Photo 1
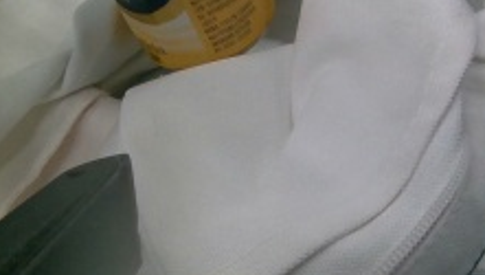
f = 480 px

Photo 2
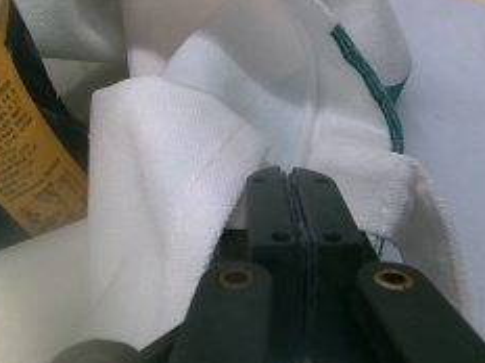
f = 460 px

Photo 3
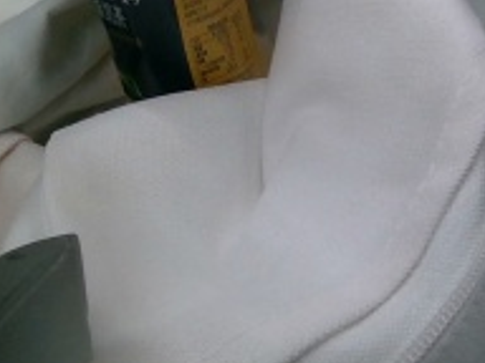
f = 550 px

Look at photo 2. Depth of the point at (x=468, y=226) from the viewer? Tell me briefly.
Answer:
The camera is 187 mm from the point at (x=468, y=226).
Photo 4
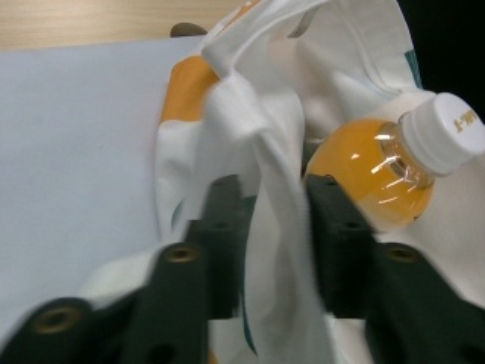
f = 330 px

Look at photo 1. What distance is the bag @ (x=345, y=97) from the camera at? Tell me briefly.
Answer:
164 mm from the camera.
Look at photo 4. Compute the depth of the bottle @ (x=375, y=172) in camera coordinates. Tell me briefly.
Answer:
147 mm from the camera.
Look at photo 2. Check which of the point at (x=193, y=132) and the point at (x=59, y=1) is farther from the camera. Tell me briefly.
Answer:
the point at (x=59, y=1)
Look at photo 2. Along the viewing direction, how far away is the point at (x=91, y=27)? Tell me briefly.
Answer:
Roughly 182 mm from the viewpoint.
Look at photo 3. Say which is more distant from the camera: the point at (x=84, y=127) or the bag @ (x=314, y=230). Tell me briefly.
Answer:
Looks like the point at (x=84, y=127).
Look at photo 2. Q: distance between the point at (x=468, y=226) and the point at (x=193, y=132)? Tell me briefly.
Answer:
Close to 134 mm.
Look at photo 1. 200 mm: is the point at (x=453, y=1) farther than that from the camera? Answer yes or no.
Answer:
No.
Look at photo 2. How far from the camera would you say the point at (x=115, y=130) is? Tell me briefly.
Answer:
116 mm or so.
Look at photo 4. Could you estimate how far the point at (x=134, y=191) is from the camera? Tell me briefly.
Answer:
It's about 237 mm away.
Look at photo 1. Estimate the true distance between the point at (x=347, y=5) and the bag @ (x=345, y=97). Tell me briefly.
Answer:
Roughly 38 mm.
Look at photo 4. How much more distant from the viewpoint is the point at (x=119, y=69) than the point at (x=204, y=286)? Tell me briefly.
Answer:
212 mm more distance.
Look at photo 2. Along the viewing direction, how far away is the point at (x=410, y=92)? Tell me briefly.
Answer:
224 mm, roughly.
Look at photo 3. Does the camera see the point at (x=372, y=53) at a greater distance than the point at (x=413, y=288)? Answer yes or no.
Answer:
Yes.
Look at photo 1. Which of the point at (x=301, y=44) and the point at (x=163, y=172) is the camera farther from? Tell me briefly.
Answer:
The point at (x=301, y=44) is the farther one.
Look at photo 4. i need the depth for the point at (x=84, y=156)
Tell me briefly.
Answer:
Its depth is about 232 mm.
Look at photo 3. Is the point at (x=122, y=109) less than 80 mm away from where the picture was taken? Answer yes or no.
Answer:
No.
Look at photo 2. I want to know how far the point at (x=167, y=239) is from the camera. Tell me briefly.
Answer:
It's 92 mm away.
